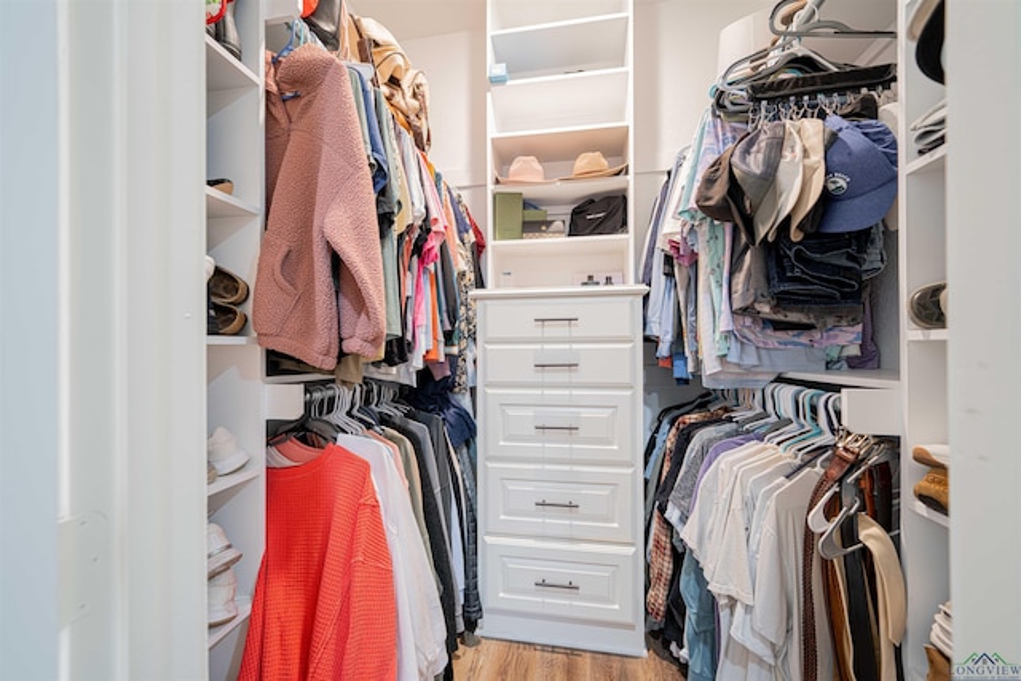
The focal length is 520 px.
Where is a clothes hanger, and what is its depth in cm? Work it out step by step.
Pixel: (851, 504)
Endpoints: (825, 557), (879, 442)
Apparent span = √((879 − 825)² + (557 − 442)²) = 127 px
Actual span ≈ 22.9 cm
Depth = focal length × actual span / apparent span = 520 × 22.9 / 127 = 93.8 cm
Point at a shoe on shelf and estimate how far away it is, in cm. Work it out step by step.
Pixel: (222, 598)
Endpoints: (217, 625), (227, 568)
Apparent span = √((227 − 217)² + (625 − 568)²) = 58 px
Actual span ≈ 11.0 cm
Depth = focal length × actual span / apparent span = 520 × 11.0 / 58 = 98.6 cm
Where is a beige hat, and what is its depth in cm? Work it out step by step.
Pixel: (809, 171)
Endpoints: (800, 240), (817, 118)
Apparent span = √((817 − 800)² + (240 − 118)²) = 123 px
Actual span ≈ 24.5 cm
Depth = focal length × actual span / apparent span = 520 × 24.5 / 123 = 103.6 cm
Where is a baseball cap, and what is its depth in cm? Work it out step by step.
Pixel: (859, 174)
Endpoints: (851, 230), (867, 122)
Apparent span = √((867 − 851)² + (230 − 122)²) = 109 px
Actual span ≈ 21.7 cm
Depth = focal length × actual span / apparent span = 520 × 21.7 / 109 = 103.5 cm
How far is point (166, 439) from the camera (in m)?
0.468
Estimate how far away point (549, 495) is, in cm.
157.7
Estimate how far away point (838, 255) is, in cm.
108.4
